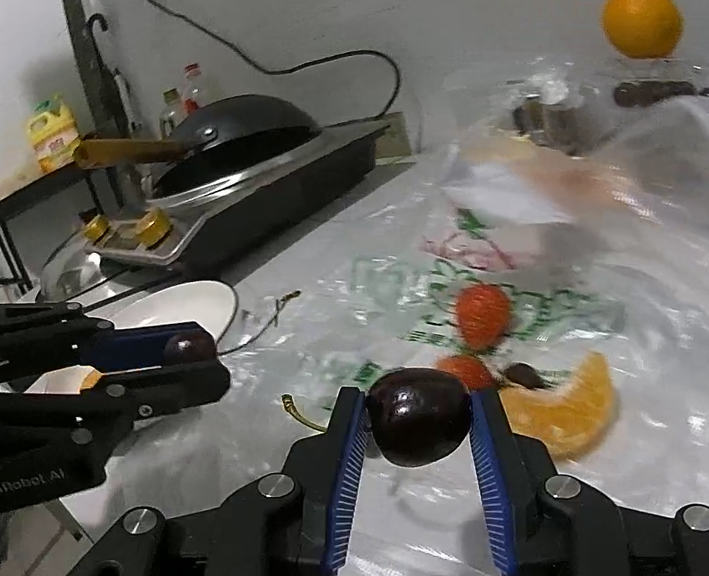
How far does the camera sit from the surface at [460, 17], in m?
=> Looks like 0.588 m.
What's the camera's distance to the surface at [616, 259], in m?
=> Roughly 0.217 m from the viewpoint.
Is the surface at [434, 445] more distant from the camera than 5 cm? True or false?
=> true
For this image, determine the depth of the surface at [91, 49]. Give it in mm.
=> It's 1010 mm away.
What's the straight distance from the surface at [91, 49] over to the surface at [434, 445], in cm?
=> Somewhere around 137.7 cm.
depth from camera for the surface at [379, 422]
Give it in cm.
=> Close to 11.6 cm.
